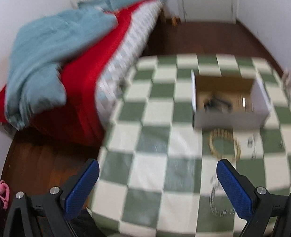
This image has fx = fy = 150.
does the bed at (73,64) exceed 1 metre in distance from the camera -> no
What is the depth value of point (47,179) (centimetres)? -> about 80.2 centimetres
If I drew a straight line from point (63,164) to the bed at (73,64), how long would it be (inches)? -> about 26.7 inches
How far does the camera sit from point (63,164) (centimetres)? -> about 84.9 centimetres
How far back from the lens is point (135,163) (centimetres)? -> about 30.2 centimetres
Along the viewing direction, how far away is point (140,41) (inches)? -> about 27.4 inches
